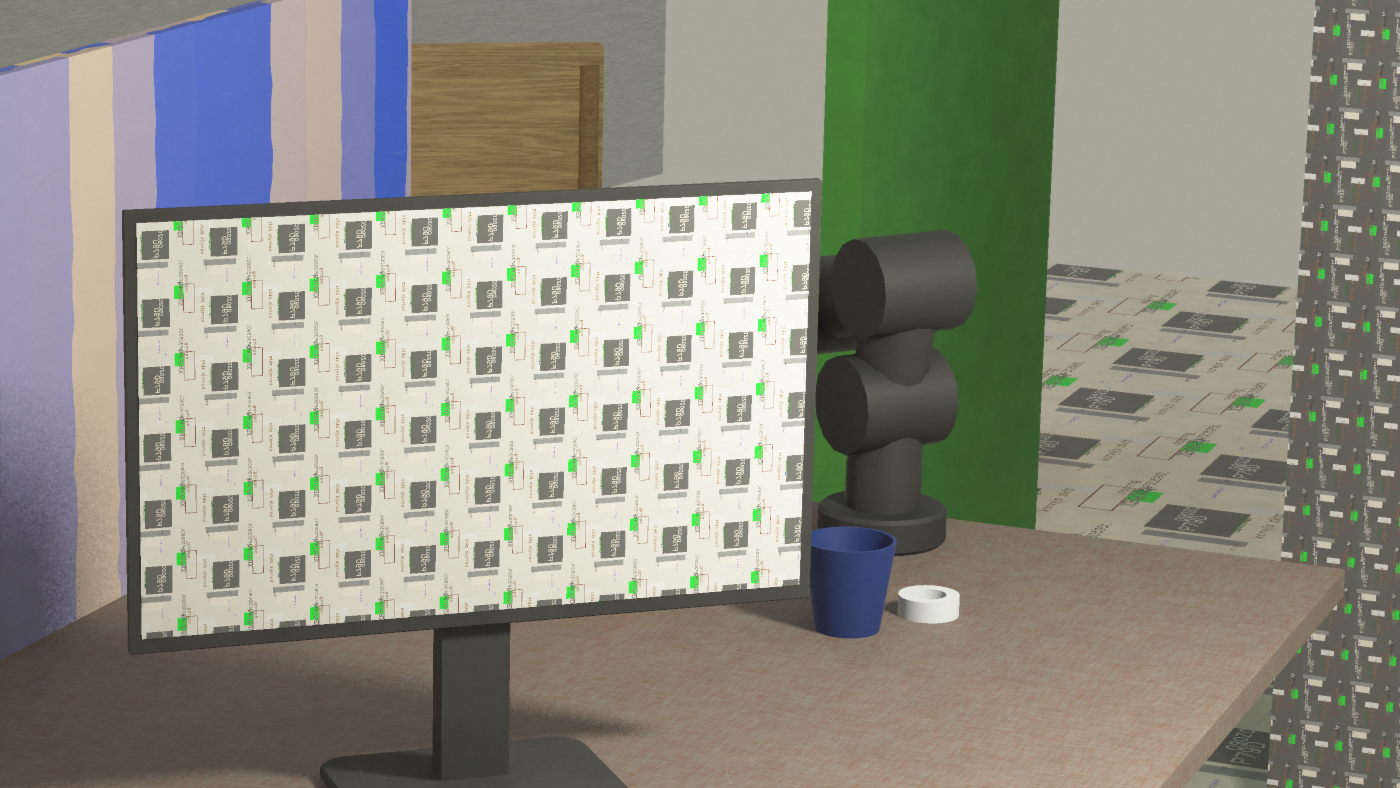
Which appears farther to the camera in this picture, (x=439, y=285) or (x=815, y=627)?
(x=815, y=627)

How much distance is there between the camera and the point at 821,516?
3.726 metres

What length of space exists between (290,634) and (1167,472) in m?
3.748

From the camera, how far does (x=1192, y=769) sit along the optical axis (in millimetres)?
3184

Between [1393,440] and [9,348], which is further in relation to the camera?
[1393,440]

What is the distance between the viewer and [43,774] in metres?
3.048

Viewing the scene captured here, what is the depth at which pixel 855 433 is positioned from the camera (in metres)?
3.675

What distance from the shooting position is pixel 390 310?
9.541 feet

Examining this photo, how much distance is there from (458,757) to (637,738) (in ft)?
0.643

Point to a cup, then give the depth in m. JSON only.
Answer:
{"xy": [849, 579], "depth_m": 3.417}

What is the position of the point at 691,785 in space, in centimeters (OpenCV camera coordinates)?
(-0.7, 30.9, 305.8)

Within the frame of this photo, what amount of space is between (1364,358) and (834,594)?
53.22 inches

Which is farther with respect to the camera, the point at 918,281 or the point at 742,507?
the point at 918,281

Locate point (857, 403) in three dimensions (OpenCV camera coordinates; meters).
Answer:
(0.149, 0.009, 3.666)

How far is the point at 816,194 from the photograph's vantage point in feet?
9.858

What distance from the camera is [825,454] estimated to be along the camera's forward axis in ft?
15.499

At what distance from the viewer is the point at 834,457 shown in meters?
4.721

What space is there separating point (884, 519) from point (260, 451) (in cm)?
94.1
